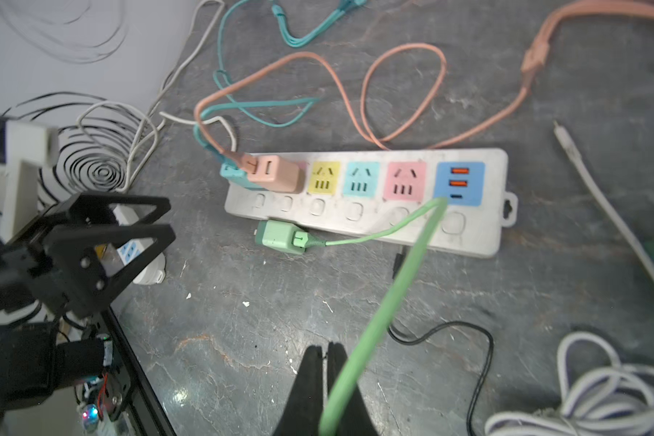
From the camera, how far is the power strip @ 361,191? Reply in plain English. It's roughly 23.5 cm from the lens.
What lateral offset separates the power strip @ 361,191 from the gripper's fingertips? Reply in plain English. Roughly 3.4 cm right.
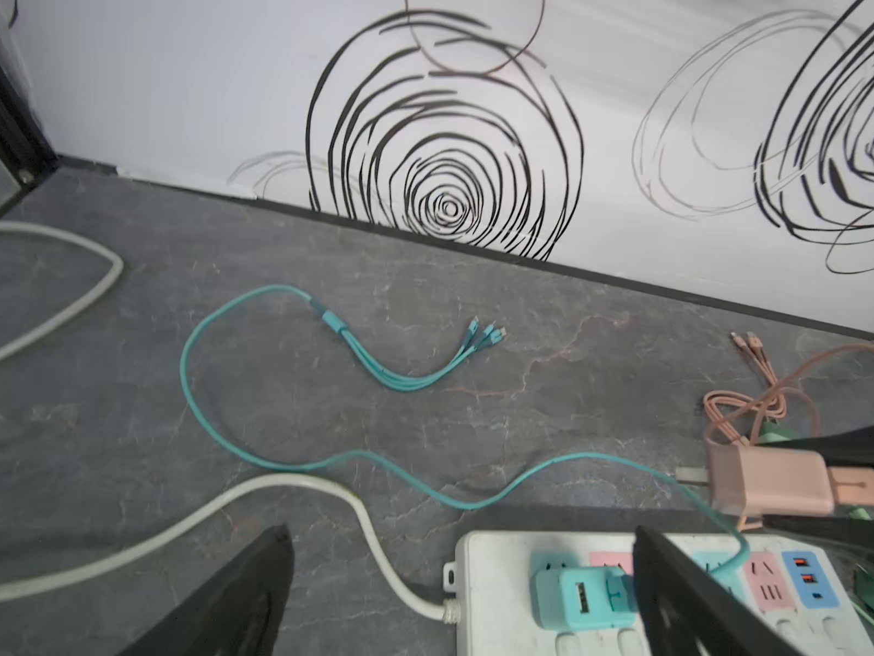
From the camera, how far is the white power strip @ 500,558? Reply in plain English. It's roughly 23.3 cm from the lens.
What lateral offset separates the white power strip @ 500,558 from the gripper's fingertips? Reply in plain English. Roughly 2.4 cm right.
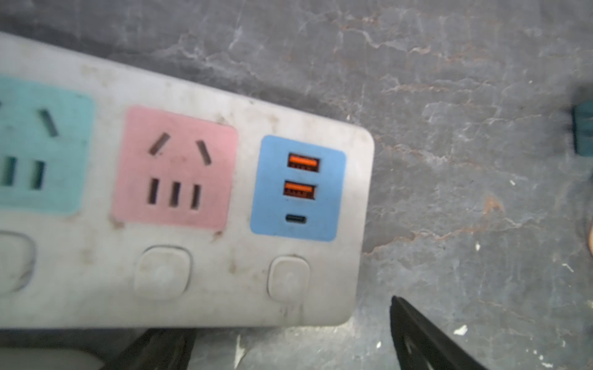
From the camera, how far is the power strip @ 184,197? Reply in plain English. It's roughly 6.9 cm from the lens.
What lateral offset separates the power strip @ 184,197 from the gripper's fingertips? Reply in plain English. Roughly 3.7 cm left.
